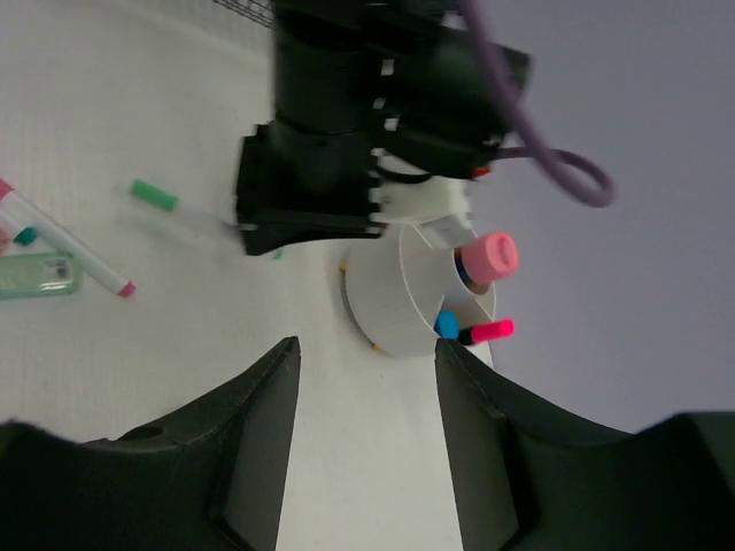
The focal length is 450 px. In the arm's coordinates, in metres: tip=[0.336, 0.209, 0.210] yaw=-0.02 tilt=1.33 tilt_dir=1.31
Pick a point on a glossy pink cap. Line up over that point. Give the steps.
Glossy pink cap: at (490, 255)
Spot straight below the gripper: (135, 408)
Gap right in the image: about 0.214 m
Gap up in the image: about 0.129 m
Image right, in the arm's axes = (cos(yaw), sin(yaw)) = (cos(-0.02), sin(-0.02)) = (1.000, -0.020)
Image up, in the arm's axes = (-sin(yaw), cos(yaw)) = (0.020, 1.000)
Move = gap right * image right + gap up * image up = 0.214 * (1.000, -0.020) + 0.129 * (0.020, 1.000) = (0.217, 0.125) m
Target = tip + move = (0.336, 0.209) + (0.217, 0.125) = (0.553, 0.334) m
Distance to move = sqrt(0.217^2 + 0.125^2) = 0.250 m
Lined up before moving (within 0.02 m)? 0.250 >= 0.02, so no
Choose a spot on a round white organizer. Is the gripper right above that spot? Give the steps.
Round white organizer: at (402, 281)
Spot straight below the gripper: (135, 408)
Gap right in the image: about 0.165 m
Gap up in the image: about 0.108 m
Image right, in the arm's axes = (cos(yaw), sin(yaw)) = (cos(-0.02), sin(-0.02)) = (1.000, -0.020)
Image up, in the arm's axes = (-sin(yaw), cos(yaw)) = (0.020, 1.000)
Move = gap right * image right + gap up * image up = 0.165 * (1.000, -0.020) + 0.108 * (0.020, 1.000) = (0.167, 0.105) m
Target = tip + move = (0.336, 0.209) + (0.167, 0.105) = (0.503, 0.314) m
Distance to move = sqrt(0.167^2 + 0.105^2) = 0.197 m
Lined up (within 0.02 m)? 0.197 >= 0.02, so no
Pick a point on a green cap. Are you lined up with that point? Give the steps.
Green cap: at (141, 189)
Spot straight below the gripper: (135, 408)
Gap right in the image: about -0.026 m
Gap up in the image: about 0.156 m
Image right, in the arm's axes = (cos(yaw), sin(yaw)) = (cos(-0.02), sin(-0.02)) = (1.000, -0.020)
Image up, in the arm's axes = (-sin(yaw), cos(yaw)) = (0.020, 1.000)
Move = gap right * image right + gap up * image up = -0.026 * (1.000, -0.020) + 0.156 * (0.020, 1.000) = (-0.023, 0.157) m
Target = tip + move = (0.336, 0.209) + (-0.023, 0.157) = (0.313, 0.366) m
Distance to move = sqrt((-0.023)^2 + 0.157^2) = 0.159 m
Lined up (within 0.02 m)? 0.159 >= 0.02, so no
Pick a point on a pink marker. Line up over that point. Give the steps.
Pink marker: at (14, 201)
Spot straight below the gripper: (135, 408)
Gap right in the image: about -0.094 m
Gap up in the image: about 0.118 m
Image right, in the arm's axes = (cos(yaw), sin(yaw)) = (cos(-0.02), sin(-0.02)) = (1.000, -0.020)
Image up, in the arm's axes = (-sin(yaw), cos(yaw)) = (0.020, 1.000)
Move = gap right * image right + gap up * image up = -0.094 * (1.000, -0.020) + 0.118 * (0.020, 1.000) = (-0.092, 0.120) m
Target = tip + move = (0.336, 0.209) + (-0.092, 0.120) = (0.244, 0.329) m
Distance to move = sqrt((-0.092)^2 + 0.120^2) = 0.151 m
Lined up before moving (within 0.02 m)? 0.151 >= 0.02, so no
